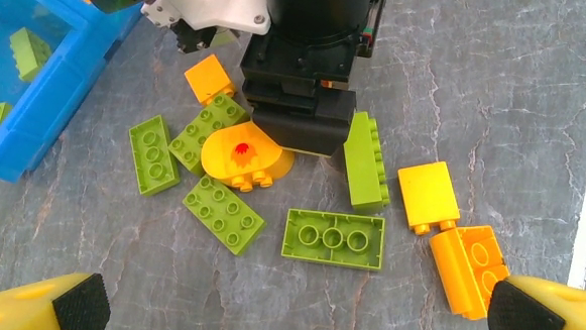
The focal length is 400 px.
To crop away whatever lies beyond the orange block @ [467, 255], on the side opposite the orange lego @ [241, 157], which edge of the image would you trim, left or right?
=> Right.
A tray lid slides in from the camera's right side. Which is hidden last: the orange lego @ [241, 157] or the orange block @ [467, 255]?
=> The orange lego.
Is the sign of range_to(the studded green brick @ [155, 168]) minus range_to(the orange block @ [467, 255]) negative or positive?
=> Positive.
If you moved straight from the lens to each object at the same pace, which trip, to the orange block @ [467, 255] or the studded green brick @ [155, 168], would be slower?
=> The studded green brick.
If each half of the frame held a separate inventory, which half's inventory, left or right, would contain the studded green brick @ [155, 168]?
=> Left.
